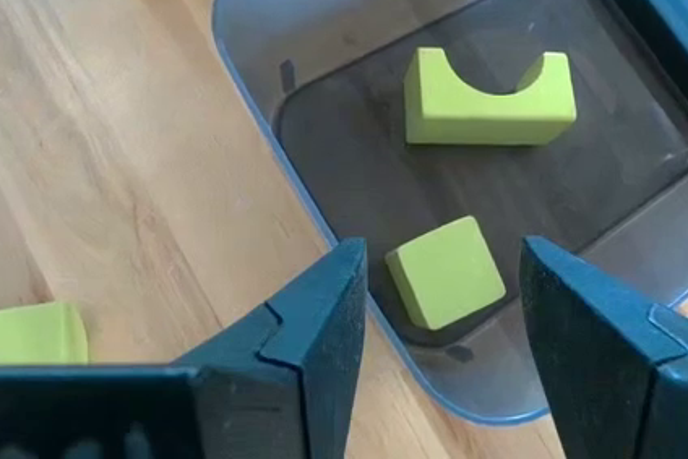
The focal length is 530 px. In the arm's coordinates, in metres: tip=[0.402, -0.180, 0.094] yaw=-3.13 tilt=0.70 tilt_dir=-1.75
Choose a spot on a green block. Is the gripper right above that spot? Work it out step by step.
Green block: pixel (445, 274)
Where the gripper would land: (391, 297)
Error right in the image ~ 0.016 m
Error up in the image ~ 0.007 m
Image right, in the arm's axes = (cos(yaw), sin(yaw)) = (cos(-3.13), sin(-3.13)) = (-1.000, -0.012)
Image up, in the arm's axes = (-sin(yaw), cos(yaw)) = (0.012, -1.000)
Move = error right * image right + error up * image up = 0.016 * (-1.000, -0.012) + 0.007 * (0.012, -1.000) = (-0.016, -0.007) m
Goal = tip + move = (0.402, -0.180) + (-0.016, -0.007) = (0.386, -0.187) m
Length of the move = sqrt((-0.016)**2 + (-0.007)**2) = 0.017 m
Lined up (within 0.02 m)? 0.017 < 0.02, so yes
